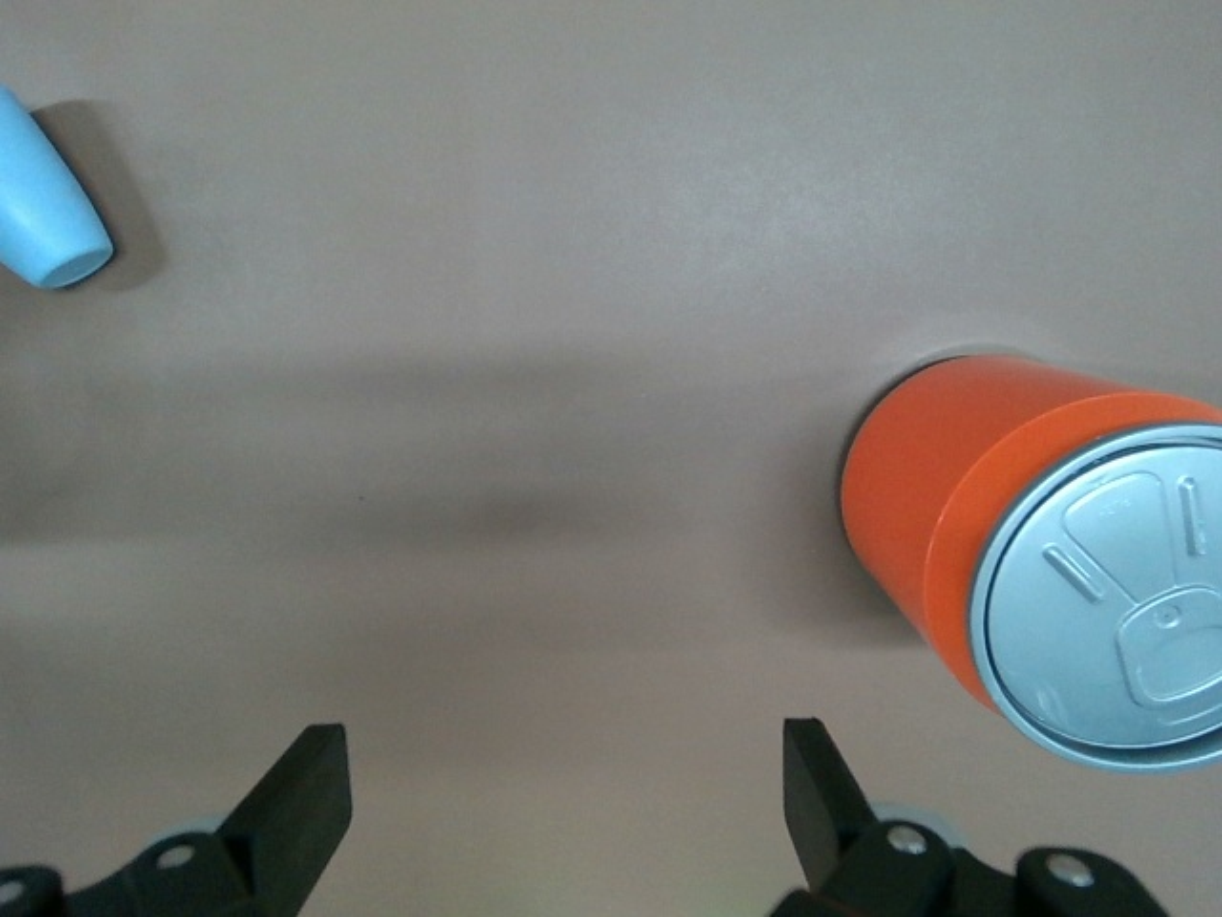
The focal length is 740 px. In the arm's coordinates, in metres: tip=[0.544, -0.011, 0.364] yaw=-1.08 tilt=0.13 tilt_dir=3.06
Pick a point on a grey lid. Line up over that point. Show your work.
Grey lid: at (1096, 597)
Spot straight below the gripper: (633, 427)
Offset right in the image ≈ 0.212 m
Offset up in the image ≈ -0.038 m
Image right, in the arm's axes = (cos(yaw), sin(yaw)) = (cos(-1.08), sin(-1.08)) = (0.471, -0.882)
Image up, in the arm's axes = (-sin(yaw), cos(yaw)) = (0.882, 0.471)
Move = offset right × image right + offset up × image up = 0.212 × (0.471, -0.882) + (-0.038) × (0.882, 0.471) = (0.066, -0.205) m
Target = tip + move = (0.544, -0.011) + (0.066, -0.205) = (0.610, -0.216) m
Distance to move = √(0.066² + (-0.205)²) = 0.215 m
Lined up before moving (within 0.02 m)? 0.215 ≥ 0.02, so no
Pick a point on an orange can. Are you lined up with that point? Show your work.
Orange can: at (1033, 505)
Spot straight below the gripper: (633, 427)
Offset right in the image ≈ 0.180 m
Offset up in the image ≈ 0.002 m
Image right, in the arm's axes = (cos(yaw), sin(yaw)) = (cos(-1.08), sin(-1.08)) = (0.471, -0.882)
Image up, in the arm's axes = (-sin(yaw), cos(yaw)) = (0.882, 0.471)
Move = offset right × image right + offset up × image up = 0.180 × (0.471, -0.882) + 0.002 × (0.882, 0.471) = (0.087, -0.158) m
Target = tip + move = (0.544, -0.011) + (0.087, -0.158) = (0.631, -0.169) m
Distance to move = √(0.087² + (-0.158)²) = 0.180 m
Lined up (within 0.02 m)? 0.180 ≥ 0.02, so no
